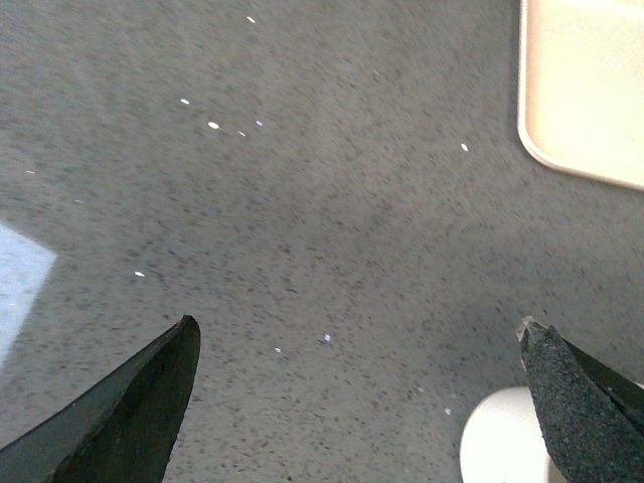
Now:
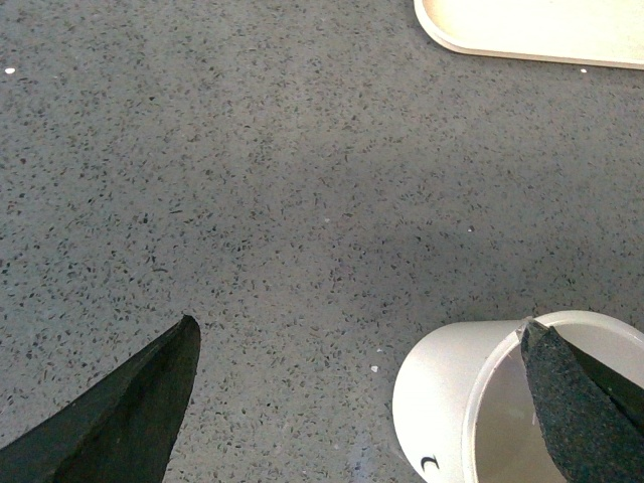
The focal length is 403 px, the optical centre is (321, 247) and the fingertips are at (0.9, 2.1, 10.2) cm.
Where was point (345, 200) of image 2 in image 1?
[442, 267]
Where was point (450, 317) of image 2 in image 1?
[517, 382]
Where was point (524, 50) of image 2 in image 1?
[606, 175]
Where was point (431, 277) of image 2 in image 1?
[504, 344]
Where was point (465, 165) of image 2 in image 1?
[544, 258]
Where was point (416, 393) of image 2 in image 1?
[489, 436]
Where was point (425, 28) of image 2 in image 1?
[523, 143]
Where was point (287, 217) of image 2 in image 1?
[394, 271]
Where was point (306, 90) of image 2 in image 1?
[423, 175]
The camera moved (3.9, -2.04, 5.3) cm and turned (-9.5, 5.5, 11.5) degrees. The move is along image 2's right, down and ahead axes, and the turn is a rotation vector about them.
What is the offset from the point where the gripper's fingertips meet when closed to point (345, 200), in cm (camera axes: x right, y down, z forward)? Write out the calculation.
Same point in image 1: (442, 267)
Lens distortion: small
Without the rotation = (442, 267) rotated by (9.5, -5.5, -11.5) degrees = (397, 180)
Shift in x = 397 - 345 = 52 px
Pixels from centre = 397 - 321 = 76 px
Depth = (focal length × move right - pixels from centre × move ahead) / shift = (403 × 3.9 - 76 × 5.3) / 52 = (1571.7 - 402.8) / 52 = 1168.9 / 52 = 22.5 cm
Right of the camera = (x - centre x) × depth / focal length = (345 - 321) × 22.5 / 403 = 1.3 cm
Down from the camera = (y - centre y) × depth / focal length = (200 - 247) × 22.5 / 403 = -2.6 cm
From the fingertips = (right, down, depth) - fingertips = (1.3, -2.6, 22.5) - (0.9, 2.1, 10.2) = (0.4, -4.7, 12.3) cm
Between the fingers? no
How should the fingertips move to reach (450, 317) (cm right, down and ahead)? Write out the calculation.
Same point in image 1: (517, 382)
Lens distortion: small
Without the rotation = (517, 382) rotated by (9.5, -5.5, -11.5) degrees = (481, 273)
Shift in y = 273 - 317 = -44 px
Pixels from centre = 273 - 247 = 26 px
Depth = (focal length × move down - pixels from centre × move ahead) / shift = (403 × (-2.04) - 26 × 5.3) / (-44) = (-822.12 - 137.8) / (-44) = -959.92 / (-44) = 21.8 cm
Right of the camera = (x - centre x) × depth / focal length = (450 - 321) × 21.8 / 403 = 7.0 cm
Down from the camera = (y - centre y) × depth / focal length = (317 - 247) × 21.8 / 403 = 3.8 cm
From the fingertips = (right, down, depth) - fingertips = (7.0, 3.8, 21.8) - (0.9, 2.1, 10.2) = (6.1, 1.7, 11.6) cm
Between the fingers? no
